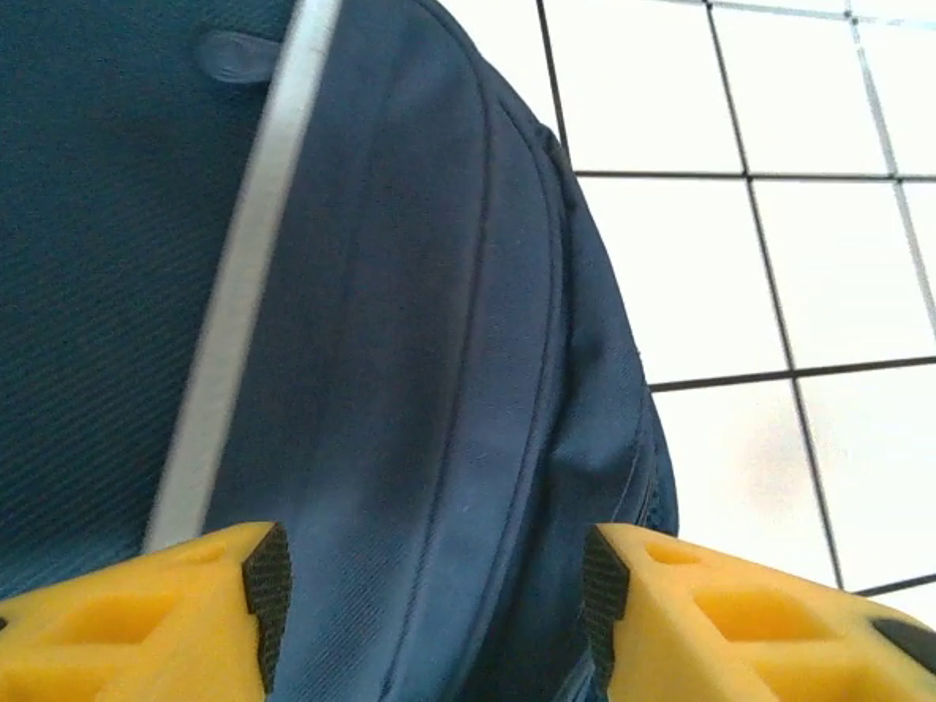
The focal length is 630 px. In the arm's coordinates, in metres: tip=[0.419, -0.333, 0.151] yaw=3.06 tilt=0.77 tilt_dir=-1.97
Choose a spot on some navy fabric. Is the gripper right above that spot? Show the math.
Navy fabric: pixel (399, 418)
Going straight down, the gripper lands at: (359, 529)
Gap right in the image ~ 0.009 m
Gap up in the image ~ 0.027 m
Image right, in the arm's axes = (cos(yaw), sin(yaw)) = (cos(3.06), sin(3.06)) = (-0.997, 0.082)
Image up, in the arm's axes = (-sin(yaw), cos(yaw)) = (-0.082, -0.997)
Move = gap right * image right + gap up * image up = 0.009 * (-0.997, 0.082) + 0.027 * (-0.082, -0.997) = (-0.011, -0.026) m
New position = tip + move = (0.419, -0.333) + (-0.011, -0.026) = (0.408, -0.359) m
Distance to move = sqrt((-0.011)**2 + (-0.026)**2) = 0.028 m
Lined up (within 0.02 m)? 0.028 >= 0.02, so no
